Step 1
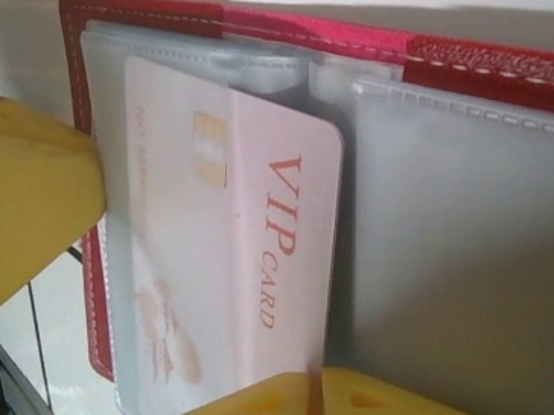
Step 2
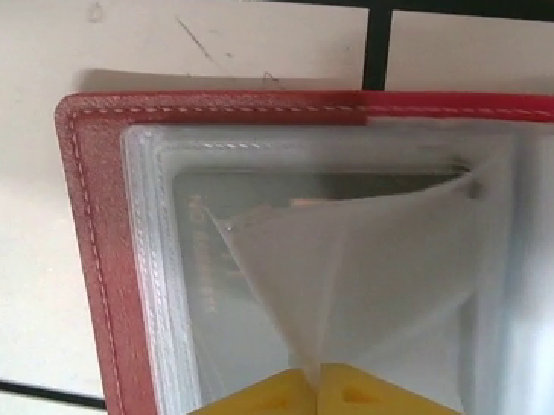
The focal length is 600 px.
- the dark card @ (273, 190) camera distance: 11.3 cm
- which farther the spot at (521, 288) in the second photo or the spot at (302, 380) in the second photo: the spot at (521, 288) in the second photo
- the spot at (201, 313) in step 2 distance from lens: 12.7 cm
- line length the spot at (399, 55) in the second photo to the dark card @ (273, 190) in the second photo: 3.4 cm
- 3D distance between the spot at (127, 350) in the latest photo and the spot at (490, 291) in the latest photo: 7.9 cm
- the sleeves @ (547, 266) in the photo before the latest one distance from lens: 6.8 cm
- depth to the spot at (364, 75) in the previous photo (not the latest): 8.0 cm
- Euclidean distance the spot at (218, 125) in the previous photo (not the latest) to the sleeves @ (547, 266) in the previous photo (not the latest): 5.4 cm
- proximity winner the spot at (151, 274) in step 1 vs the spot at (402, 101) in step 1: the spot at (402, 101) in step 1
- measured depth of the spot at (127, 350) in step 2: 13.6 cm
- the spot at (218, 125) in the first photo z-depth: 9.7 cm
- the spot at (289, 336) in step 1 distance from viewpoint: 9.8 cm
